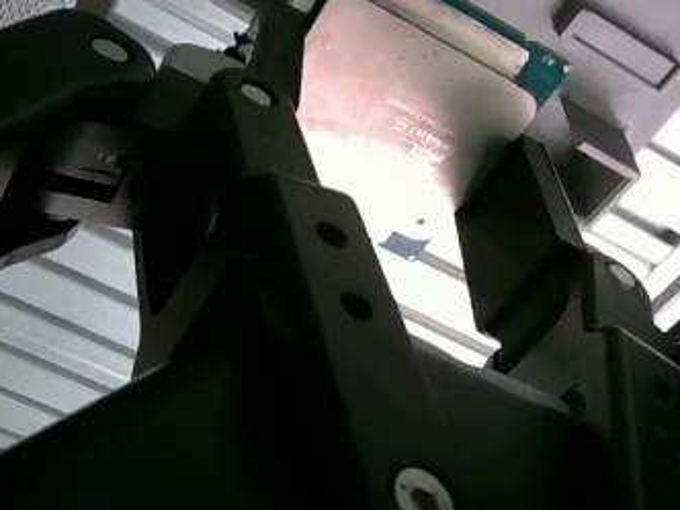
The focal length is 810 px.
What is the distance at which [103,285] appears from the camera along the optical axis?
0.471 m

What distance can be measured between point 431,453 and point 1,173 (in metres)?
0.058

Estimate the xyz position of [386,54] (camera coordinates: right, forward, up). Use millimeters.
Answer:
(8, 139, 35)

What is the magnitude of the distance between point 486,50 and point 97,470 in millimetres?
103

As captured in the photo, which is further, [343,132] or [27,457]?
[343,132]

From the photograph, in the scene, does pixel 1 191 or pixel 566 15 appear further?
pixel 566 15

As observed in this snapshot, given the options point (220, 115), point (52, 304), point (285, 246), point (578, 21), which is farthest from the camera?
point (52, 304)

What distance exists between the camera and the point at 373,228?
0.533 ft

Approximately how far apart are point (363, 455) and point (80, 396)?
49.9 cm

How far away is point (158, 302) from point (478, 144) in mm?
69

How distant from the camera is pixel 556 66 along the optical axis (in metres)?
0.143

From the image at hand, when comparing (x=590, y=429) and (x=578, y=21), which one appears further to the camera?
(x=578, y=21)

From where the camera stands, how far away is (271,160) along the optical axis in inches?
3.90

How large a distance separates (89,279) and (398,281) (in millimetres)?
176

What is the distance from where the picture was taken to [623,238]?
429 mm

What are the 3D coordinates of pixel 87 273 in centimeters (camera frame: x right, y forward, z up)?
(-14.4, 46.4, -1.0)

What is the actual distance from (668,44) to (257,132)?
30.2cm

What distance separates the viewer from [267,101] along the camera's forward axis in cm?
11.4

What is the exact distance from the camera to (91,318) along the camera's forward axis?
0.487 metres

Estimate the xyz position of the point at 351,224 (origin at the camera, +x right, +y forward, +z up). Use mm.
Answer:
(1, 92, 4)

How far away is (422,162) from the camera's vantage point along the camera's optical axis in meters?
0.152

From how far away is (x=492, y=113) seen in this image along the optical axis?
0.481 feet

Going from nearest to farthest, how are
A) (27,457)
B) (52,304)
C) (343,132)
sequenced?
(27,457)
(343,132)
(52,304)
